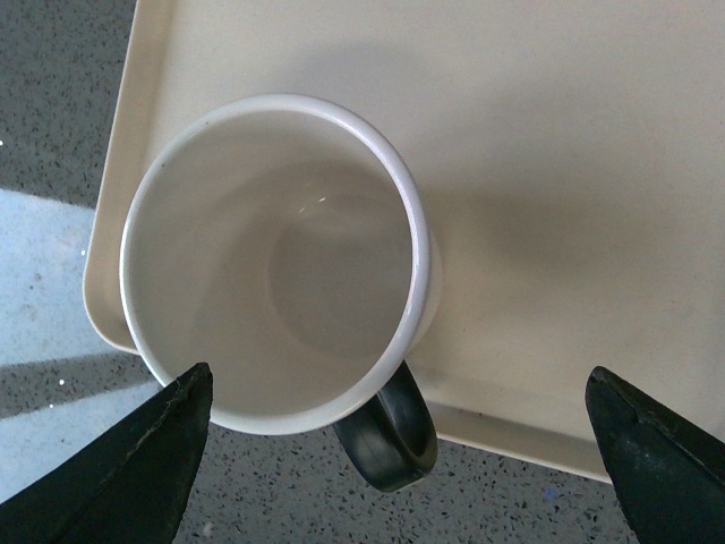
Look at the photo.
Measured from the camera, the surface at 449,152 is 0.202 metres away.
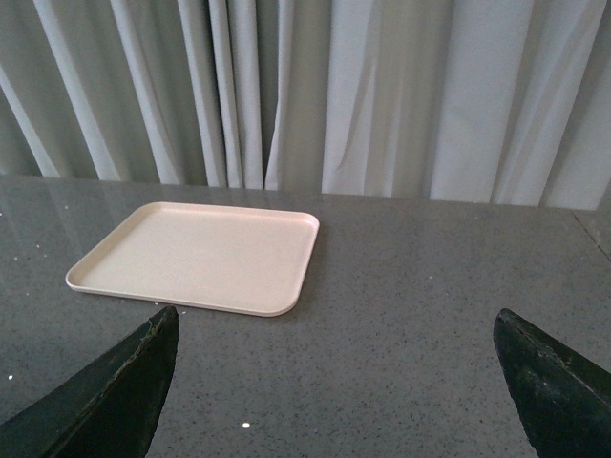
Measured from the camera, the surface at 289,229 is 0.600 metres away.
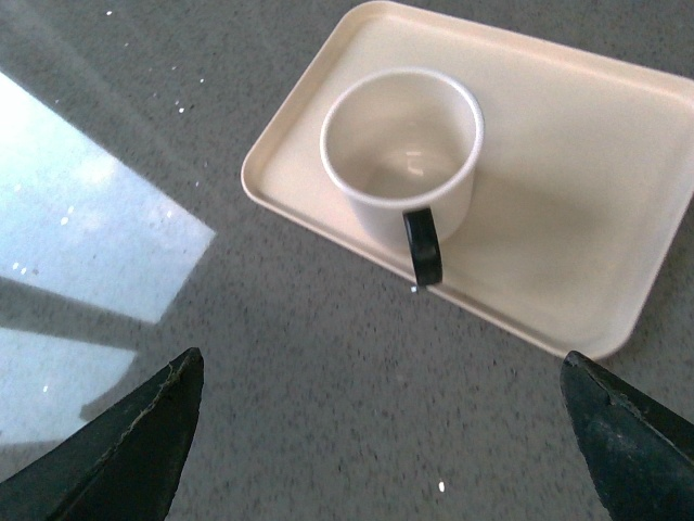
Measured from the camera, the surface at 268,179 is 0.361 metres away.
